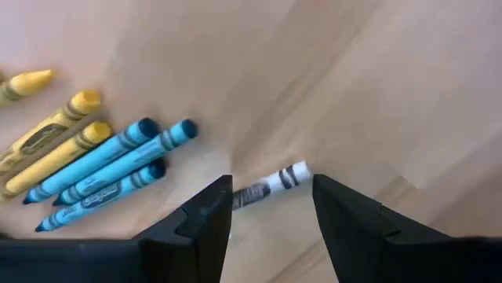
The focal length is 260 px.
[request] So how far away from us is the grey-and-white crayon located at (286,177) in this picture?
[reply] About 11 centimeters
